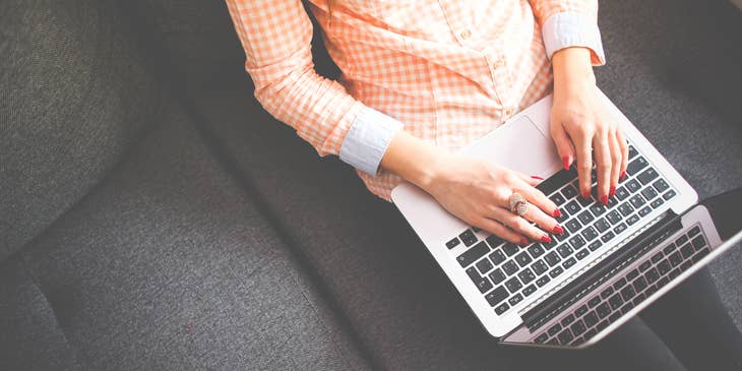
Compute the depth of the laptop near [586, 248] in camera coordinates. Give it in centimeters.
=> about 80.8 cm
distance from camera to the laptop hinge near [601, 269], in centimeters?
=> about 80.5 cm
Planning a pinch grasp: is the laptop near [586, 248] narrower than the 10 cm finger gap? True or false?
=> false
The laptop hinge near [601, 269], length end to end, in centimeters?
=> about 23.7 cm
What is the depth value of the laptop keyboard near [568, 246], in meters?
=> about 0.810 m
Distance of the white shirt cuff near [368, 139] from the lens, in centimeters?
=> about 85.0 cm
